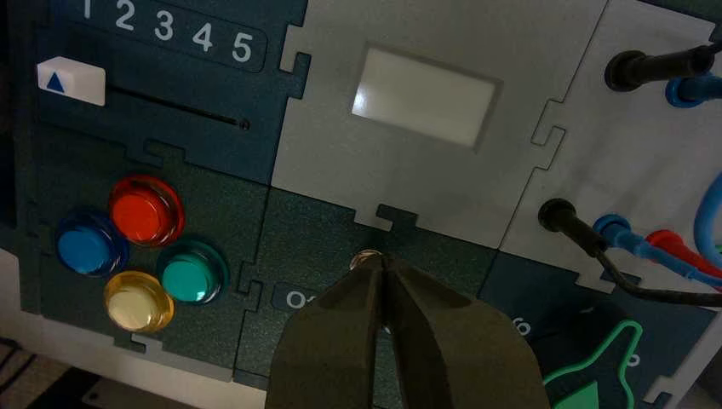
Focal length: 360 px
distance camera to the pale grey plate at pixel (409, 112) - 13.2 cm
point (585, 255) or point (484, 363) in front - Point (484, 363)
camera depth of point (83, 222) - 15.0 cm
